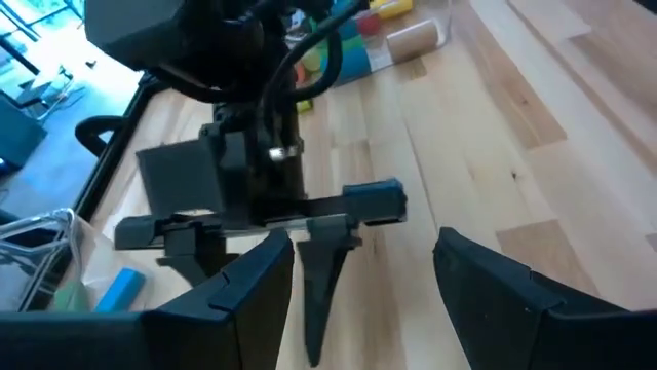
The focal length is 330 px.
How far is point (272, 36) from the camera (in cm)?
21.5
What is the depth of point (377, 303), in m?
0.26
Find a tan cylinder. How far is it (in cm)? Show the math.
Location: (412, 41)
Opposite edges: (389, 50), (437, 32)
Span in pixels = sqrt((437 - 389)^2 + (50 - 32)^2) = 51 px
Physical span ≈ 6.3 cm
Depth = focal length * physical span / span in pixels = 330 * 6.3 / 51 = 40.8 cm
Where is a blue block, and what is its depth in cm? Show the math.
Location: (117, 299)
Opposite edges: (110, 286), (132, 301)
Span in pixels = sqrt((132 - 110)^2 + (301 - 286)^2) = 27 px
Physical span ≈ 2.8 cm
Depth = focal length * physical span / span in pixels = 330 * 2.8 / 27 = 34.2 cm
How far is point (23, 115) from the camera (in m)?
2.99
